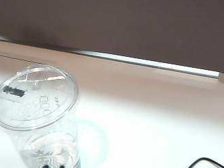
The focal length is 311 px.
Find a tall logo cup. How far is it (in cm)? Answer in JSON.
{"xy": [37, 125], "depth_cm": 30.2}
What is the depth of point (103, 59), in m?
0.610
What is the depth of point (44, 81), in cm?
34.5
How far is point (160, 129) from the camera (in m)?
0.456
